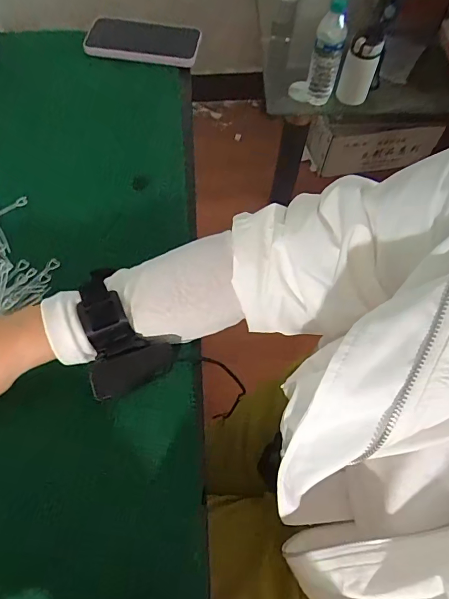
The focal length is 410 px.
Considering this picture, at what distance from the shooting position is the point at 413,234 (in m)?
0.27

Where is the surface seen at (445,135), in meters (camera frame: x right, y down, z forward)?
(0.686, -0.509, 1.274)

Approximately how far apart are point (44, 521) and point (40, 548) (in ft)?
0.06

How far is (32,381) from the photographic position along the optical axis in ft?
1.16

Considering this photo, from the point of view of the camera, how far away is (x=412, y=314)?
0.22m

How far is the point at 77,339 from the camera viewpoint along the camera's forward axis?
0.34m

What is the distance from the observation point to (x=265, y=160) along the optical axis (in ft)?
4.75

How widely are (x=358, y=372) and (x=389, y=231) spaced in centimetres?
10.7

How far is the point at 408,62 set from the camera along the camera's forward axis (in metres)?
1.06

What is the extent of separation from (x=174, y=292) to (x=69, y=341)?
0.307 feet

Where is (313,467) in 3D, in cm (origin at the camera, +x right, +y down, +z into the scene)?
(5.6, 10.6, 26.0)

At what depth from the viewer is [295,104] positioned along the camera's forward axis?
101.4 cm

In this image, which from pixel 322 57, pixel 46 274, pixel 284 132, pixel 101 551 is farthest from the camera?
pixel 284 132

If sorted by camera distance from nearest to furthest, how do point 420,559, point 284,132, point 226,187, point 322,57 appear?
point 420,559
point 322,57
point 284,132
point 226,187

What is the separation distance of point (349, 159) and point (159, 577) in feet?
4.36

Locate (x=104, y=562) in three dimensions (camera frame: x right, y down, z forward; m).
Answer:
(-0.090, 0.197, 0.309)

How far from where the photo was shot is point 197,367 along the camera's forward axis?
37.7 cm

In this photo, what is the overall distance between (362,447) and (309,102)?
972 mm

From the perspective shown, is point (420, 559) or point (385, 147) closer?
point (420, 559)

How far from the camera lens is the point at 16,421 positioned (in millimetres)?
345

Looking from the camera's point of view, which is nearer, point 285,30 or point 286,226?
point 286,226

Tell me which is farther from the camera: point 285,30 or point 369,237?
point 285,30

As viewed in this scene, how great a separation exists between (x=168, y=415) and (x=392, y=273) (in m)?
0.21
